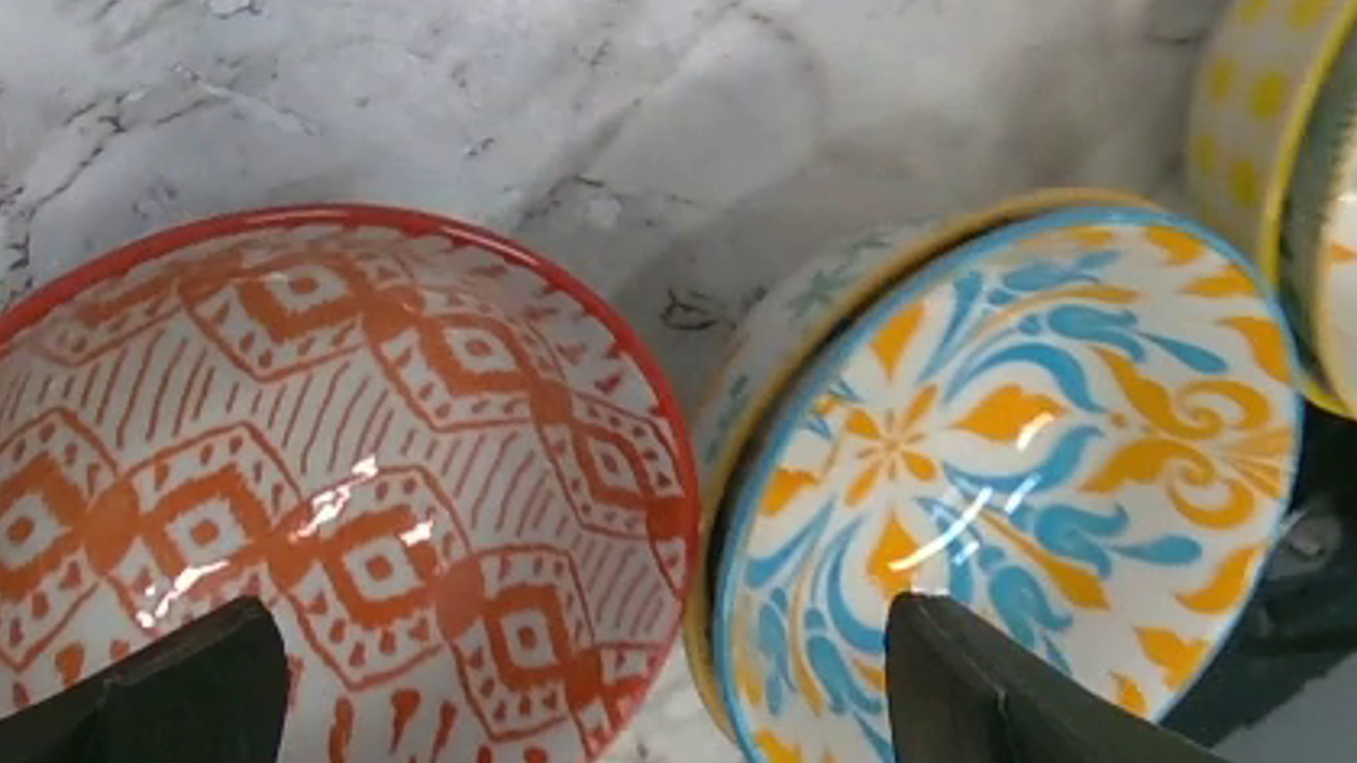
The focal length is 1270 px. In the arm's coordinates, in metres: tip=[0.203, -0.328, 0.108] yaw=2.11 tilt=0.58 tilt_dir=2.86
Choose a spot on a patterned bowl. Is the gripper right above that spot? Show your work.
Patterned bowl: at (369, 421)
Going straight down, the gripper lands at: (397, 376)
Gap right in the picture ≈ -0.005 m
Gap up in the picture ≈ -0.010 m
Picture right, in the arm's axes = (cos(yaw), sin(yaw)) = (cos(2.11), sin(2.11)) = (-0.513, 0.858)
Picture up, in the arm's axes = (-sin(yaw), cos(yaw)) = (-0.858, -0.513)
Move = gap right · picture right + gap up · picture up = -0.005 · (-0.513, 0.858) + (-0.010) · (-0.858, -0.513) = (0.011, 0.001) m
Goal = tip + move = (0.203, -0.328) + (0.011, 0.001) = (0.214, -0.327) m
Distance to move = √(0.011² + 0.001²) = 0.011 m
Lined up (within 0.02 m)? 0.011 < 0.02, so yes
